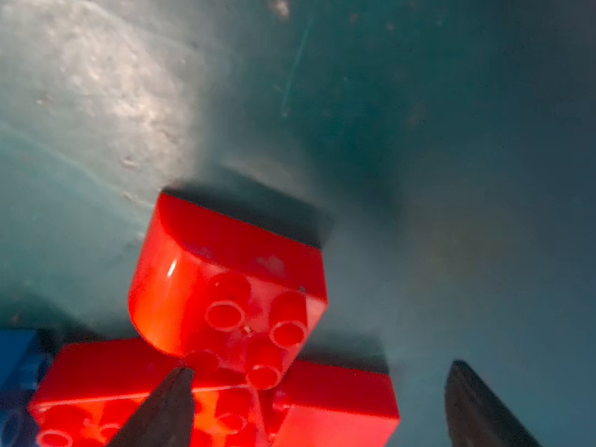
[request] How far is the red lego at (226, 290) from me, looking through this camera?
[reply] 3.6 inches
[request] Measure the width of the red lego at (226, 290) from the image.
[reply] 1.8 inches
